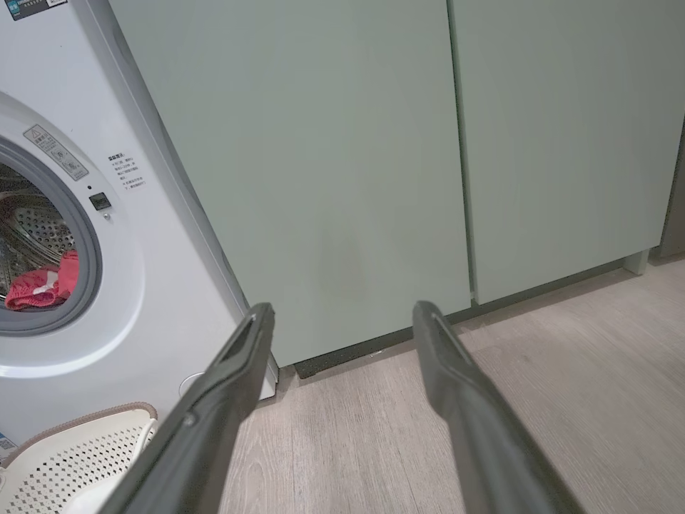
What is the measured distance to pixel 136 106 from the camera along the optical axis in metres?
0.488

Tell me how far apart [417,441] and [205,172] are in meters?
0.572

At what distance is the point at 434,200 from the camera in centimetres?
62.8

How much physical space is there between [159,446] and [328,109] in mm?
537

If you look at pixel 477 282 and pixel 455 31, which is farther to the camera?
pixel 477 282

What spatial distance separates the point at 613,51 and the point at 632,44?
36 mm

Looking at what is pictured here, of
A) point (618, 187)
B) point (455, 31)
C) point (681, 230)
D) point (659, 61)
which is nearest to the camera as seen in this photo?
point (455, 31)

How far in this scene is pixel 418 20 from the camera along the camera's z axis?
51.0 cm

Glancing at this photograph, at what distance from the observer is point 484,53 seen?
54.3 centimetres

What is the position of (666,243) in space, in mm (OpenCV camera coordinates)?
(739, -33, 775)

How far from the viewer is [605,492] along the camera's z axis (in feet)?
1.476

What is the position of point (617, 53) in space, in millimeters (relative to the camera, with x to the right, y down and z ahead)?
(448, -332, 574)

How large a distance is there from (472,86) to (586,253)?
446mm

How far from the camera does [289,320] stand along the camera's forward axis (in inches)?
26.58

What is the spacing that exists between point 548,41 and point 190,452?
2.303ft

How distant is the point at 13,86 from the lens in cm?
44.2

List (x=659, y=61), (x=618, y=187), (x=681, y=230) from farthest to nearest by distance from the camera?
(x=681, y=230) > (x=618, y=187) > (x=659, y=61)

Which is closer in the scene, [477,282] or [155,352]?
[155,352]

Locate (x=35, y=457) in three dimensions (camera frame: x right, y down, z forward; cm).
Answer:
(-58.7, 38.0, 61.1)

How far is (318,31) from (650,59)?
559 millimetres

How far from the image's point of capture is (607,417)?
0.544 metres

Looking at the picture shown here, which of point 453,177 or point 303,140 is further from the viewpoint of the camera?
point 453,177

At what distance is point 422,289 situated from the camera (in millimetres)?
703
